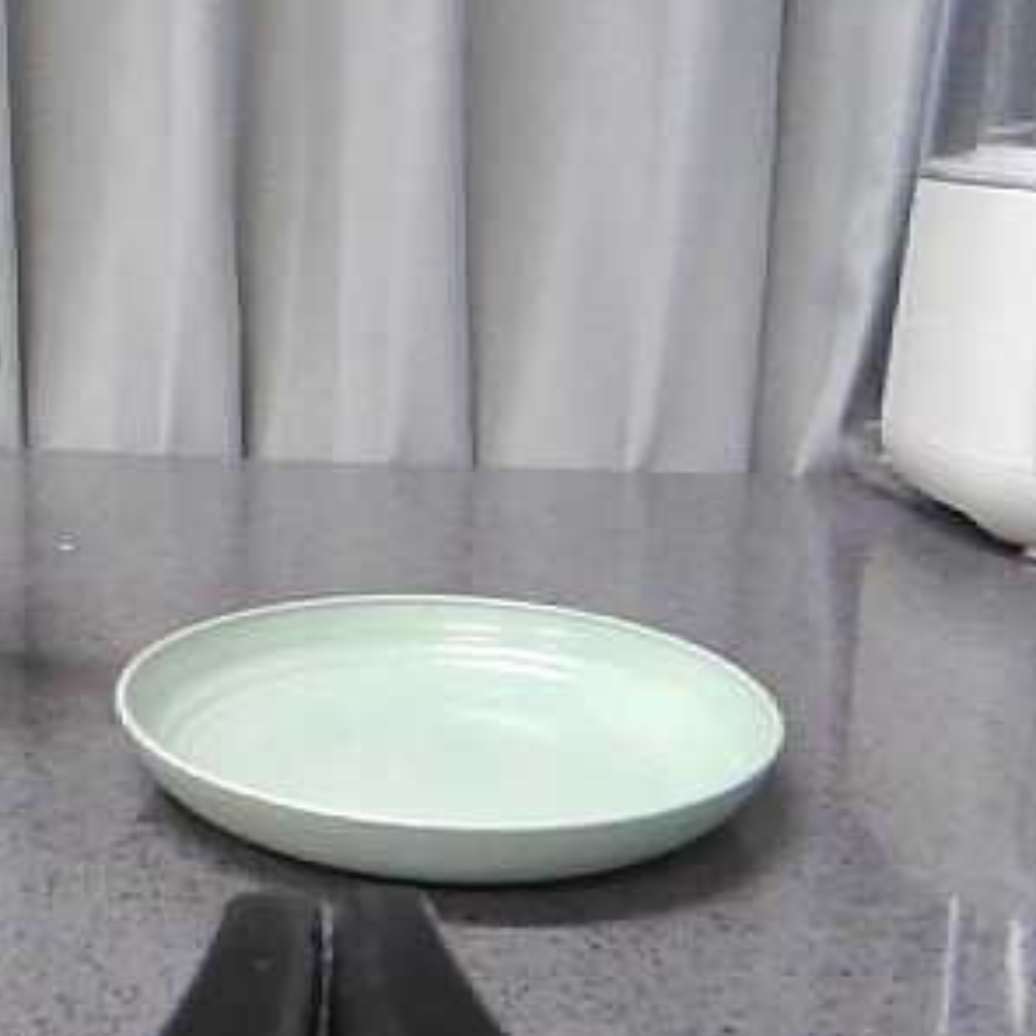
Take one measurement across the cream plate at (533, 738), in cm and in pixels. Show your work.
Physical size ≈ 18.6 cm
Opposite edges: (134, 738), (782, 738)
Apparent size = 782 - 134 = 648 px
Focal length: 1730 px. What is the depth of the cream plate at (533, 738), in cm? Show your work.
Distance = focal length · physical size / apparent size = 1730 · 18.6 / 648 = 49.7 cm
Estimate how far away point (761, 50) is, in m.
0.895
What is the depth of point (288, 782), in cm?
50.7
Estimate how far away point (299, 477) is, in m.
0.927
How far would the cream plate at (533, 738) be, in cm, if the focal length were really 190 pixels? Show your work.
Distance = focal length · physical size / apparent size = 190 · 18.6 / 648 = 5.5 cm
